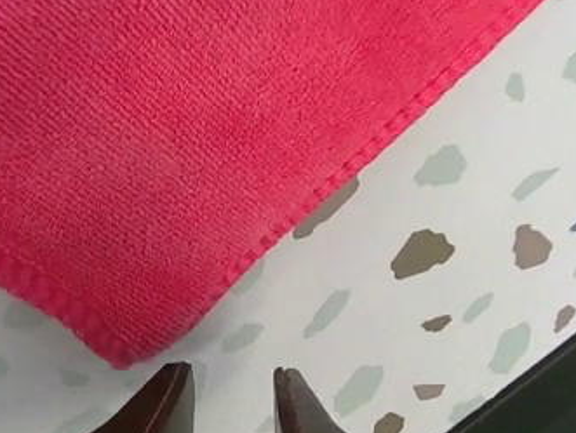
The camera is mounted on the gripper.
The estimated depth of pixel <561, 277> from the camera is 21.7 cm.
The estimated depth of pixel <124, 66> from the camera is 12.1 cm.
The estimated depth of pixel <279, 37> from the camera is 13.1 cm.
